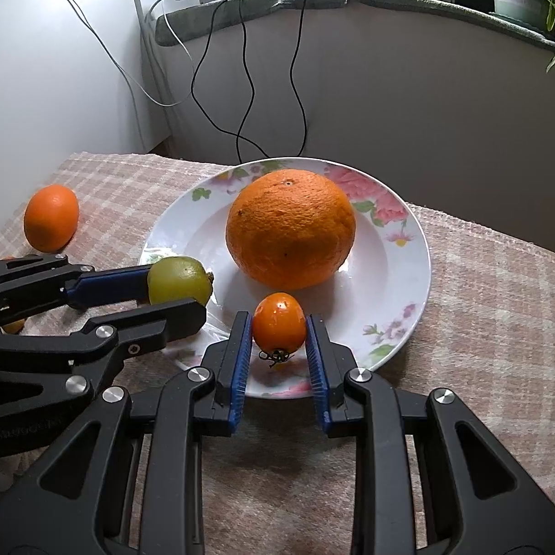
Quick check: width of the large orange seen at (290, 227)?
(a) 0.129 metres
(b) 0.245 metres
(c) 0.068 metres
(c)
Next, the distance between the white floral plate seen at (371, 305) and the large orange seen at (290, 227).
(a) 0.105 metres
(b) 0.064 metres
(b)
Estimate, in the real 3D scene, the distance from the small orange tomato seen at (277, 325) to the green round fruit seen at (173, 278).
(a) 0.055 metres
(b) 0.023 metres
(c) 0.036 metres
(a)
